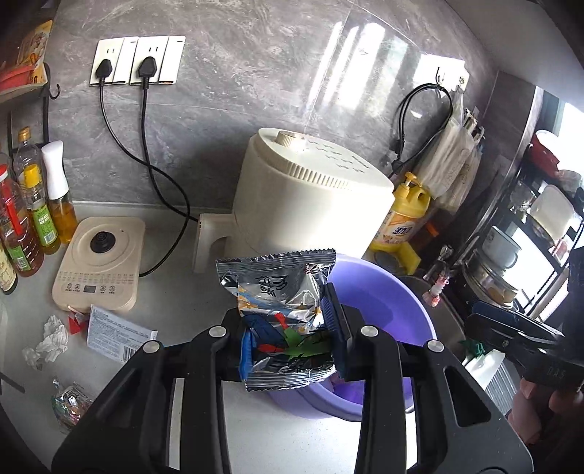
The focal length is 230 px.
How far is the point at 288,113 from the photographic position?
373 mm

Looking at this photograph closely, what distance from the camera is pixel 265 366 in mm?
92

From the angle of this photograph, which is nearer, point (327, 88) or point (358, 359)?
point (358, 359)

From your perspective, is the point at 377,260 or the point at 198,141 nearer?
the point at 198,141

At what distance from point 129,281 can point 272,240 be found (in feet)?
0.791

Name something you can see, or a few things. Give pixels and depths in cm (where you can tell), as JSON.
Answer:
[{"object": "silver snack wrapper", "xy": [281, 292], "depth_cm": 10.6}, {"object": "crumpled tissue", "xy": [49, 339]}, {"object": "white printed packet", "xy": [119, 334], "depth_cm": 20.3}, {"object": "cream appliance", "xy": [310, 204], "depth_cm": 22.9}, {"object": "induction hob", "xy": [99, 263], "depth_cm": 27.4}, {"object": "purple bin", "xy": [387, 310], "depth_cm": 27.4}]

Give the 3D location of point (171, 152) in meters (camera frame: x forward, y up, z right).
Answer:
(0.350, 0.150, -0.221)

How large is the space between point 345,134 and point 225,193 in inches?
11.00

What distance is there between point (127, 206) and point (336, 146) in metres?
0.428

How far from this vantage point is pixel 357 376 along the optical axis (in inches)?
2.67

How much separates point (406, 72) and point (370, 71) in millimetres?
103

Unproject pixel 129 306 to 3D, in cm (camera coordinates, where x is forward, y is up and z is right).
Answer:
(25.5, -10.6, -23.9)

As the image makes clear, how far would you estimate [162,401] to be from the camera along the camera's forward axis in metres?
0.050

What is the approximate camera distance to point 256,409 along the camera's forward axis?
22.6 centimetres

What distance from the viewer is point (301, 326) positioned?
0.098 meters

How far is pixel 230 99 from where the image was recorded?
32.6cm

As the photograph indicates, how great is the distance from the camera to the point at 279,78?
32.4cm

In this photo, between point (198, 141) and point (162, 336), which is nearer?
point (162, 336)
